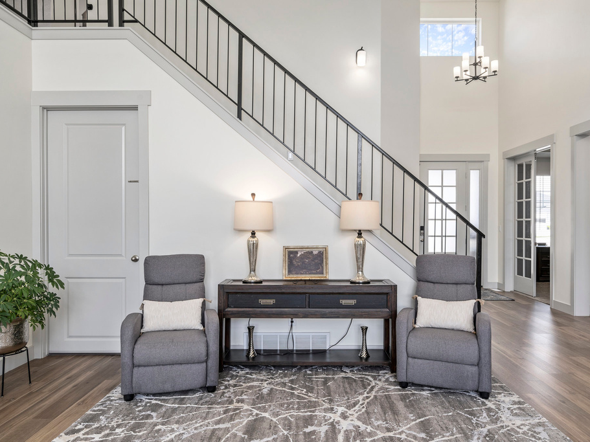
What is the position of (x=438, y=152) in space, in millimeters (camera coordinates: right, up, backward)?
(2611, 1246, -7469)

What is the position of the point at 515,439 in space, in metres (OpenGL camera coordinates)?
(1.26, -1.24, -2.33)

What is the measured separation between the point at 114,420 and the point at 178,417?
0.39 m

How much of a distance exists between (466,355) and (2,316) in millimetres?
3132

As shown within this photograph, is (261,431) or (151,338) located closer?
(261,431)

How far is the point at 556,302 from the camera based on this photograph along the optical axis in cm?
574

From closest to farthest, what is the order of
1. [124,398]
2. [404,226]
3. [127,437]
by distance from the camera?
[127,437]
[124,398]
[404,226]

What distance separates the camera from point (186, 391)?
3.05 meters

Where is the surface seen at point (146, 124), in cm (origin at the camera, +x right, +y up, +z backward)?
(-137, 89, -386)

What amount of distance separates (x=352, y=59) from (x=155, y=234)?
302 centimetres

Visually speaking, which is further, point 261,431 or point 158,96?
point 158,96

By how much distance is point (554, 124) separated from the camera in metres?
5.82

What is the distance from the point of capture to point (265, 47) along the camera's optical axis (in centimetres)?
498

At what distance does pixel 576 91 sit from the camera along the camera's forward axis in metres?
5.29

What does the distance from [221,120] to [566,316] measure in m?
4.99

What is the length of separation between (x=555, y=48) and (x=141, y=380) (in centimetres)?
651

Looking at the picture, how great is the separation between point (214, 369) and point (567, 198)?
519cm

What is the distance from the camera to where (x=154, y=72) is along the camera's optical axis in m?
3.86

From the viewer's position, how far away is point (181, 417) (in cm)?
262

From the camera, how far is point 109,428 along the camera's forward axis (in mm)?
2495

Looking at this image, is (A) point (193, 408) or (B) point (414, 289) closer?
(A) point (193, 408)

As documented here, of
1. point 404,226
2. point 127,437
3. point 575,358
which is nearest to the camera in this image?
point 127,437

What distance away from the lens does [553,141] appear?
19.2 feet
